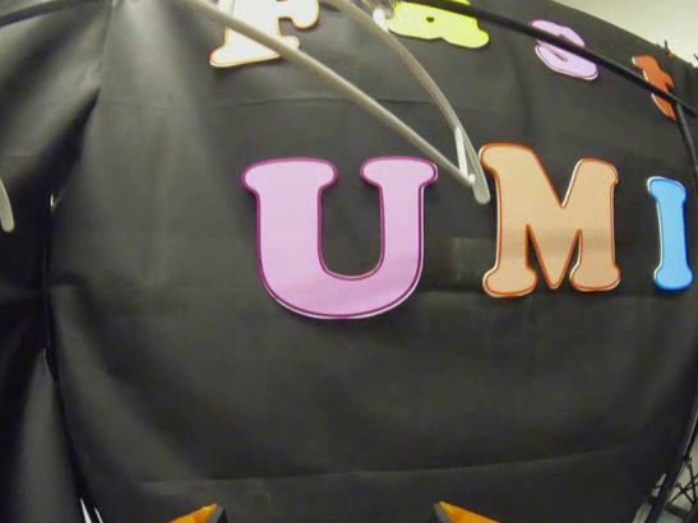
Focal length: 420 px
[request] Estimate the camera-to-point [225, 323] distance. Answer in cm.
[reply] Approximately 57.2 centimeters.
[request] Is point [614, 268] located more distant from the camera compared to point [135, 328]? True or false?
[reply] True.
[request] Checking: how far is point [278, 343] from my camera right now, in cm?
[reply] Approximately 58.6 centimeters.
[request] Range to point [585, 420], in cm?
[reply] Approximately 61.2 centimeters.
